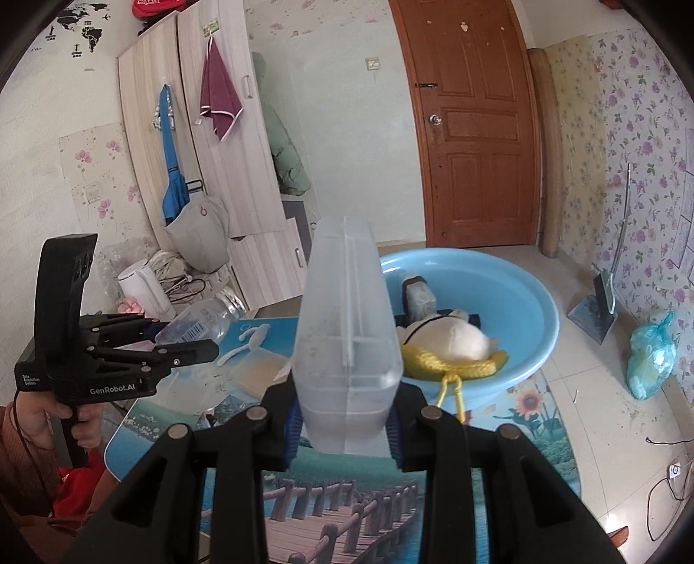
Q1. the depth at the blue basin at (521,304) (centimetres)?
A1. 26.7

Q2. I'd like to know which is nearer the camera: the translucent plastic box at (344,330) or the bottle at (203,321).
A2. translucent plastic box

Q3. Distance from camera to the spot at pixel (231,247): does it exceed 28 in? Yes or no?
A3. Yes.

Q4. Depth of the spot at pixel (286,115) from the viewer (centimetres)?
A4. 135.5

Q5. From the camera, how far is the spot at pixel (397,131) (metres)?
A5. 1.376

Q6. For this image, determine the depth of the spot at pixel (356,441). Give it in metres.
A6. 0.094

